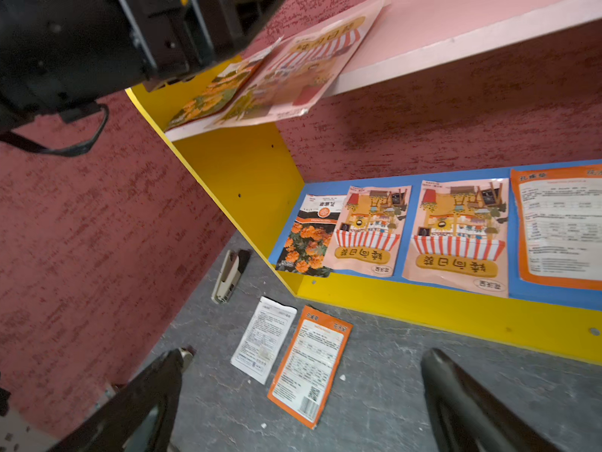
- Has pixel (x=68, y=72) got more than 20 cm of space between it and the camera?
- no
- How much distance separates the camera from pixel (x=145, y=281)? Reply in plain English.
- The range from the camera to pixel (x=145, y=281) is 70.4 cm.
- Can you tell how far pixel (x=570, y=254) is from the camera? Reply in plain English.
- The camera sees pixel (x=570, y=254) at a depth of 28.1 cm.
- Along the viewing direction, how far away is pixel (x=45, y=180)? Reply in plain English.
- From where the picture was taken, pixel (x=45, y=180) is about 52.8 cm away.
- Estimate the camera's range to pixel (x=393, y=71). Reply in plain English.
- Pixel (x=393, y=71) is at a depth of 16.8 cm.
- I need to know if pixel (x=379, y=160) is closer than 120 cm to the camera.
- yes
- What's the as-the-crow-flies distance from pixel (x=68, y=72) to pixel (x=393, y=71)? Reply in plain English.
- The straight-line distance between pixel (x=68, y=72) and pixel (x=393, y=71) is 17.6 cm.
- How far away does pixel (x=231, y=115) sit from the point where this was shot? Reply in plain English.
- The estimated depth of pixel (x=231, y=115) from the camera is 21.9 cm.
